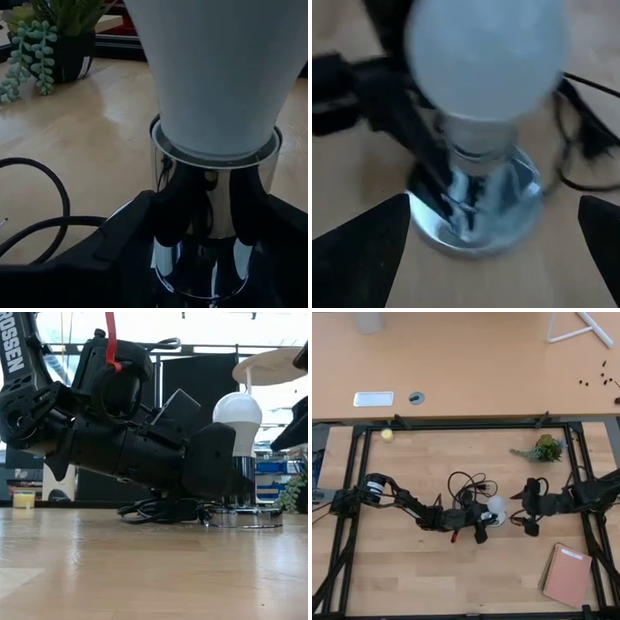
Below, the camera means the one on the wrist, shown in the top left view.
The sideways correction needed to align the end effector with the chrome socket at (215, 218) is 1 mm to the right.
The estimated depth of the chrome socket at (215, 218) from the camera is 87 mm.
